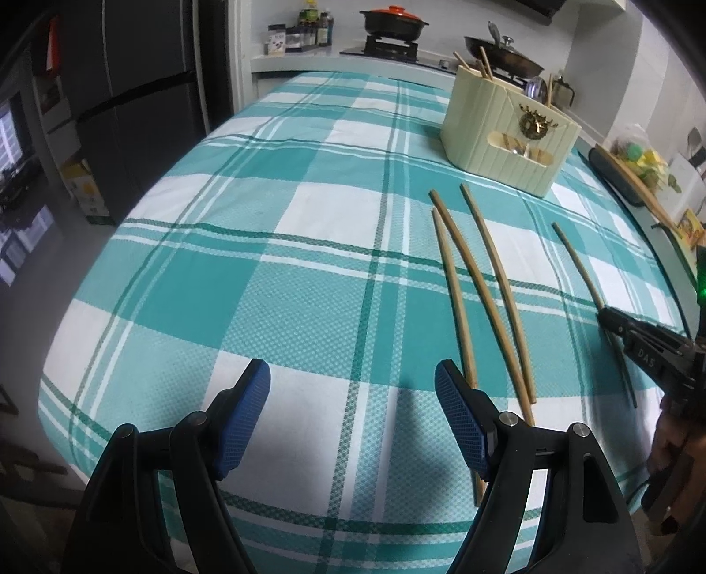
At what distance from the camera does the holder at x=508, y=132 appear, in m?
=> 0.235 m
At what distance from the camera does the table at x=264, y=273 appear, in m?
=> 0.178 m
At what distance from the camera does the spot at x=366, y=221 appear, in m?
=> 0.216 m
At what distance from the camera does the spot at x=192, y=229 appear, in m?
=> 0.196 m
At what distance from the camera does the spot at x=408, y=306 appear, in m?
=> 0.173 m
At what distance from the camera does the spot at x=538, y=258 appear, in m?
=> 0.216 m
